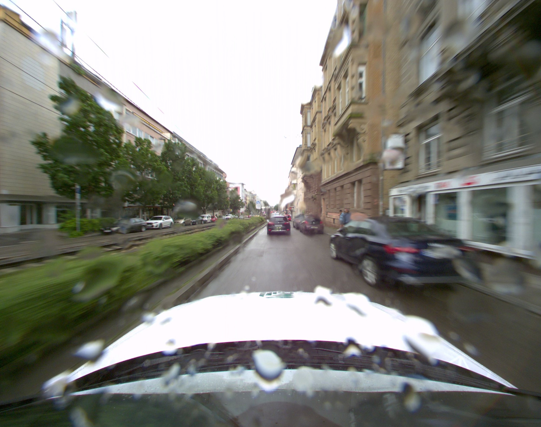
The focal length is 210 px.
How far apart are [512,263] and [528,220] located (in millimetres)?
1077

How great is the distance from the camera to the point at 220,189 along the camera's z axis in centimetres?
5762

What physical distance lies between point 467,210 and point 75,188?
90.6 ft

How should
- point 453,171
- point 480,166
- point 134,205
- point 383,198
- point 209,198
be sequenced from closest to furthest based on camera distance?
point 480,166 < point 453,171 < point 383,198 < point 134,205 < point 209,198

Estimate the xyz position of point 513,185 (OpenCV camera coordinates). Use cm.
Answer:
(556, -63, 469)

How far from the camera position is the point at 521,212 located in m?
4.80

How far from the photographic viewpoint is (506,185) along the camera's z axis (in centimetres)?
483

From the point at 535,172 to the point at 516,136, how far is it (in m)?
1.44

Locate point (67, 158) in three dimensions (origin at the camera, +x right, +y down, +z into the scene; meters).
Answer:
(-16.07, -4.30, 16.82)

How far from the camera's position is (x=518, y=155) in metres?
4.91

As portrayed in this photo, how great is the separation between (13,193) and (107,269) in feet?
74.4

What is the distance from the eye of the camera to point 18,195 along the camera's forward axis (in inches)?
681

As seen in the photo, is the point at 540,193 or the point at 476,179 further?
the point at 476,179

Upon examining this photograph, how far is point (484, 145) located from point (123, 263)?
9.11m

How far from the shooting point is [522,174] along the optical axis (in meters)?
4.42

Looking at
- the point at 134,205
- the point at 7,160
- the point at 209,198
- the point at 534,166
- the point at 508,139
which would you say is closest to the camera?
the point at 534,166

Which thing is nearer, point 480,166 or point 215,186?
point 480,166

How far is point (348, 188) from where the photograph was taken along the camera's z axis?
1650 cm

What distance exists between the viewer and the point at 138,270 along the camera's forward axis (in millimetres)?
3423

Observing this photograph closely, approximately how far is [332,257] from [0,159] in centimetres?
2825

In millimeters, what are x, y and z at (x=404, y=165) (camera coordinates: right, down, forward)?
(6084, -2136, 9343)

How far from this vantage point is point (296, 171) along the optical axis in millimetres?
55345
